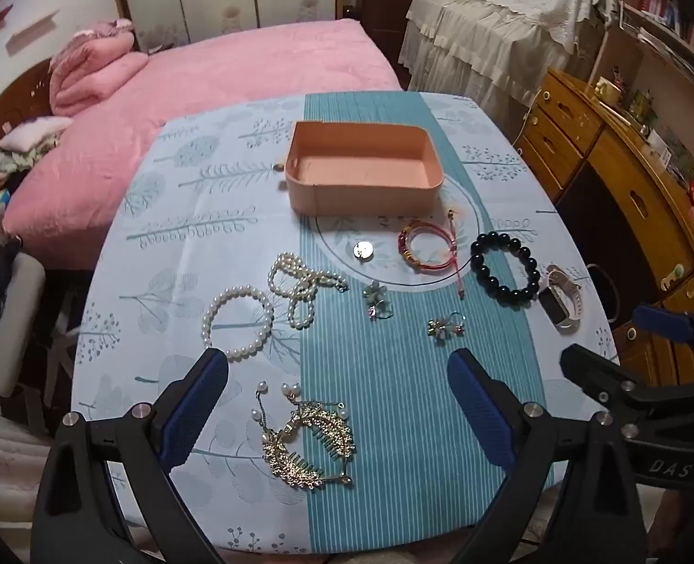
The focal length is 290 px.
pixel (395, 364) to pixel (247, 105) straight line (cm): 56.1
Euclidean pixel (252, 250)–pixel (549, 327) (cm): 36.3
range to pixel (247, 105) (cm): 49.1
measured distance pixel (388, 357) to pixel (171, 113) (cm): 103.7
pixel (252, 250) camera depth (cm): 31.6
